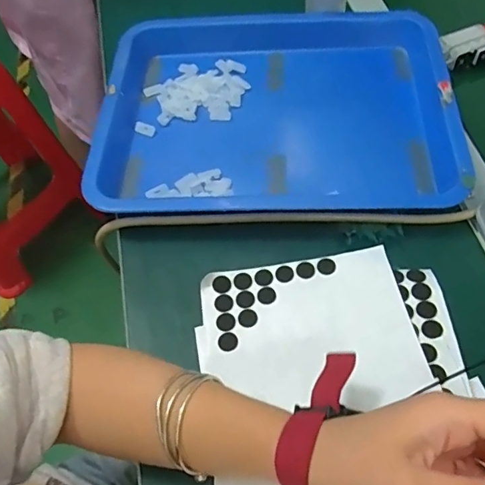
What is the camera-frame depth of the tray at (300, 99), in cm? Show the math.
Opposite edges: (82, 178), (474, 171)
Physical span across the view ≈ 39.3 cm
Apparent span = √((474 - 82)² + (178 - 171)²) = 392 px
Focal length ≈ 480 px
Distance = focal length · physical span / apparent span = 480 · 39.3 / 392 = 48.1 cm
